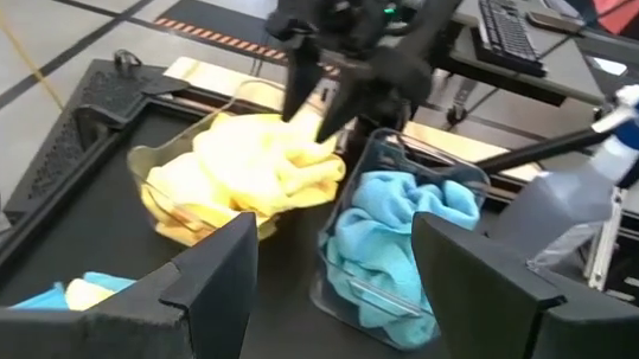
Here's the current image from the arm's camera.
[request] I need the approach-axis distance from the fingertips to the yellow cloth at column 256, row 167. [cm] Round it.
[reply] 30 cm
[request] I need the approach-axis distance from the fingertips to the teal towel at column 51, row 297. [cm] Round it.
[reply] 20 cm
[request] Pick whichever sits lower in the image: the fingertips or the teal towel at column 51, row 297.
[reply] the teal towel at column 51, row 297
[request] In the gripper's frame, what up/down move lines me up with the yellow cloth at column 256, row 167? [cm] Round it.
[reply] 8 cm down
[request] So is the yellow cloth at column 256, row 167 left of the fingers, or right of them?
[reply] left
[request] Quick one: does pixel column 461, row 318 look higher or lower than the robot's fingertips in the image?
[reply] lower
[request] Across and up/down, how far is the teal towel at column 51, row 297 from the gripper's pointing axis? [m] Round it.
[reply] 0.24 m left and 0.18 m down
